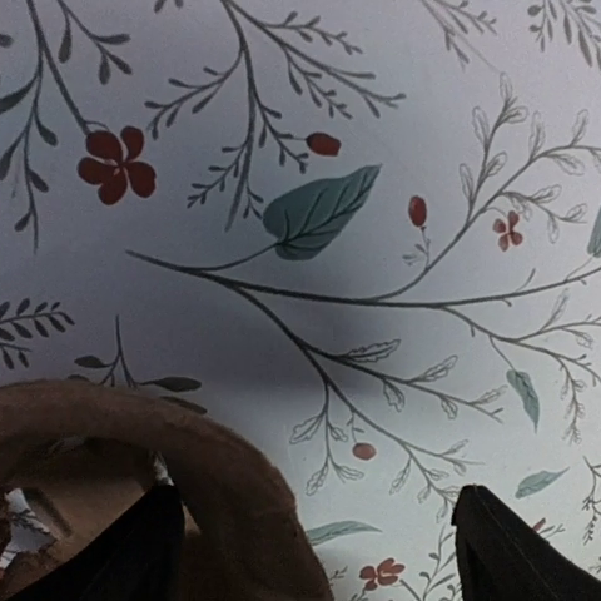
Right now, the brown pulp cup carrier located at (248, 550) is 37mm from the gripper tips.
